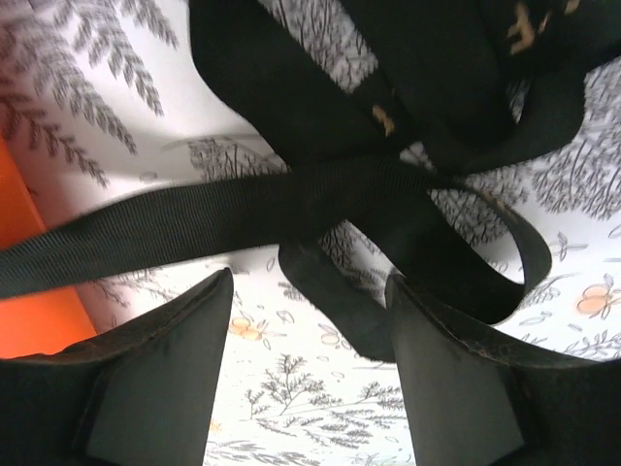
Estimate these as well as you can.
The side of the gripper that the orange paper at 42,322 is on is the left.
